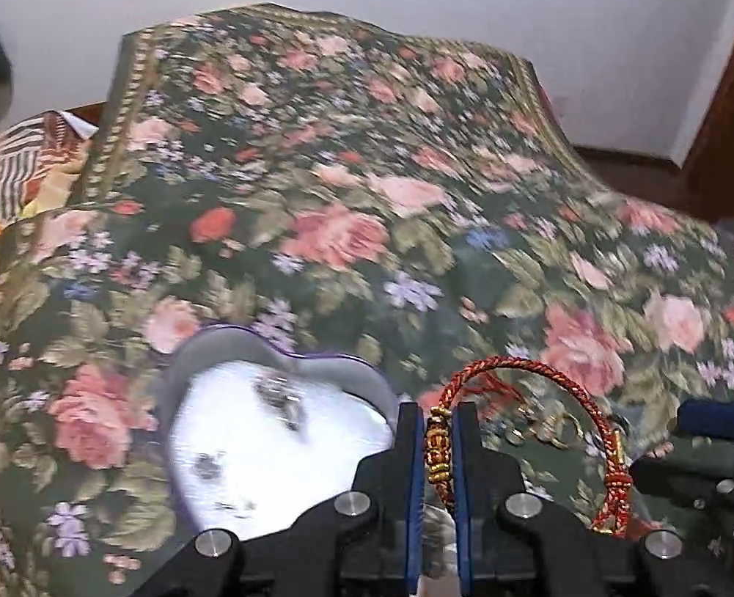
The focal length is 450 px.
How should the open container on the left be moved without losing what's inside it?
Keep it level and move it slowly, so the small items inside don't slide or spill out.

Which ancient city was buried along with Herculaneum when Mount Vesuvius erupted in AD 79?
Pompeii was buried along with Herculaneum in that eruption.

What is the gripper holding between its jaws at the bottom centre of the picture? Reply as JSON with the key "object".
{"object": "red and gold braided bracelet"}

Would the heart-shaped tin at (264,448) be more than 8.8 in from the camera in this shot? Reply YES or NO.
NO.

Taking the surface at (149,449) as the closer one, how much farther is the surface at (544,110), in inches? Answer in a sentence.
Measured from the camera, the surface at (544,110) sits behind the surface at (149,449) by 22.6 in.

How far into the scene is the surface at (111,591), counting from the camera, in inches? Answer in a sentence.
The surface at (111,591) is at a depth of 5.1 in.

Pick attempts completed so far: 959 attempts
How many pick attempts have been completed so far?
So far, 959 pick attempts have been completed.

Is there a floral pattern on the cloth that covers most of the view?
Yes, the cloth is covered in a floral pattern.

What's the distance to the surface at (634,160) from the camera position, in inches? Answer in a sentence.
Seen from the camera, the surface at (634,160) lies at a depth of 75.7 in.

